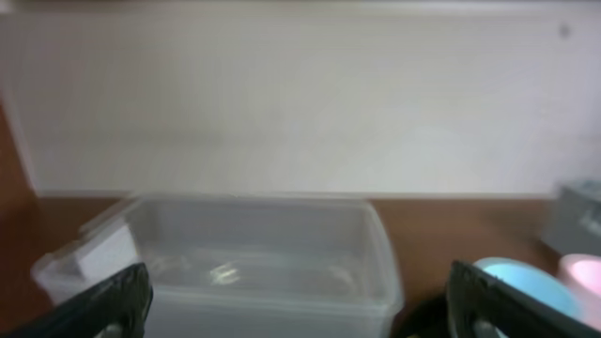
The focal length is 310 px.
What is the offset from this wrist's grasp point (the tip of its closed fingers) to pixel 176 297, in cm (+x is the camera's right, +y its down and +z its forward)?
(-10.1, 7.0, 15.2)

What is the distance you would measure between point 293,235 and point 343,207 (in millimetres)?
85

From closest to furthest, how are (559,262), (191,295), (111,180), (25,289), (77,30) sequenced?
(191,295)
(25,289)
(559,262)
(77,30)
(111,180)

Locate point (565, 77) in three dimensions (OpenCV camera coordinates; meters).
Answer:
(0.513, -0.179, 0.585)

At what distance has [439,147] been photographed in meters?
0.630

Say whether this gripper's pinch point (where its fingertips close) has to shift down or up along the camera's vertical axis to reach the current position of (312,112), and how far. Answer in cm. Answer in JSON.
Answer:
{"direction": "up", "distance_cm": 14.7}

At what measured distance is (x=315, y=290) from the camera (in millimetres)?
382

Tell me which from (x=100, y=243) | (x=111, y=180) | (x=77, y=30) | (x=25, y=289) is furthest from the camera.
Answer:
(x=111, y=180)

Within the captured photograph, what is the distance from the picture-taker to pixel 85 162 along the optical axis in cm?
63.4

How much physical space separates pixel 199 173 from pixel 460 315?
614mm

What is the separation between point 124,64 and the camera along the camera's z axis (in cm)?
56.7

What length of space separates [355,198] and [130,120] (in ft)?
1.579

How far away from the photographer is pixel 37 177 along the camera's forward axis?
645 millimetres

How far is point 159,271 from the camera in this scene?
0.410 m

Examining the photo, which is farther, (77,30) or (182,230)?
(77,30)

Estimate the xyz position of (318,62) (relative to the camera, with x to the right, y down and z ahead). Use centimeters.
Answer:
(3.3, -20.1, 57.0)

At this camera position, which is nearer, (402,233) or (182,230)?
(182,230)

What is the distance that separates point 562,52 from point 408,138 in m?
0.320

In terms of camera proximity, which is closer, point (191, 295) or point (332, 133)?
point (191, 295)

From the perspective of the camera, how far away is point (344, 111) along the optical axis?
60.2 cm

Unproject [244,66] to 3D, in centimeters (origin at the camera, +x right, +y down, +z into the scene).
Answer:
(-10.6, -19.4, 57.0)

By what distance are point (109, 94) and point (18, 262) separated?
0.320 metres

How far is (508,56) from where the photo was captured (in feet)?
1.870

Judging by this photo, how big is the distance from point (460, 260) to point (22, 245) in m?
0.682

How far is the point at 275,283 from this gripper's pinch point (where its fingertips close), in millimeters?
321

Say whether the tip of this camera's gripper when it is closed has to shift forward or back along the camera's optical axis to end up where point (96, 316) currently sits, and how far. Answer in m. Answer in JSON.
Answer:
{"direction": "back", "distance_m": 0.025}

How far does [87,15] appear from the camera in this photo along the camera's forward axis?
1.762 feet
